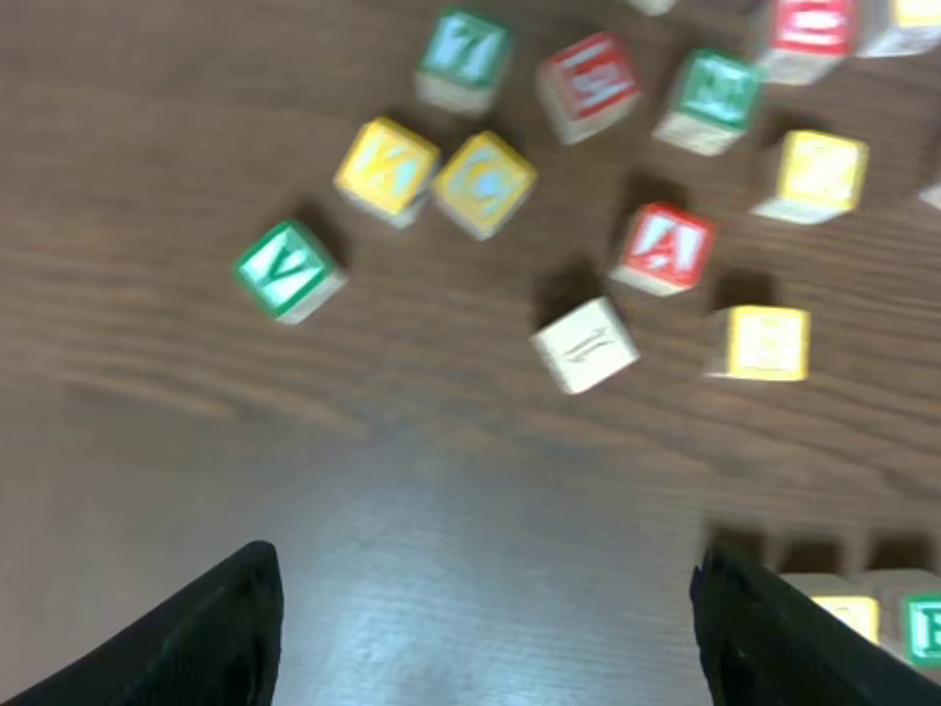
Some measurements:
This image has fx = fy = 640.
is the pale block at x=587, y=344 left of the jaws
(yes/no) no
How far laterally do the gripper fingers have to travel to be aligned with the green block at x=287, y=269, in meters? left: 0.080 m
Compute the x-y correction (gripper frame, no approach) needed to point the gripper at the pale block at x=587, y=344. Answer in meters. right: 0.043 m / down: 0.040 m
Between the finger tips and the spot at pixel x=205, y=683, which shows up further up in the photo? the finger tips
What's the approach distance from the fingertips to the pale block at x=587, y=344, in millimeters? 167 mm
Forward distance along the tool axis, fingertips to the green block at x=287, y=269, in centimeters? 17.9 cm
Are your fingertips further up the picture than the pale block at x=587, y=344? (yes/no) no
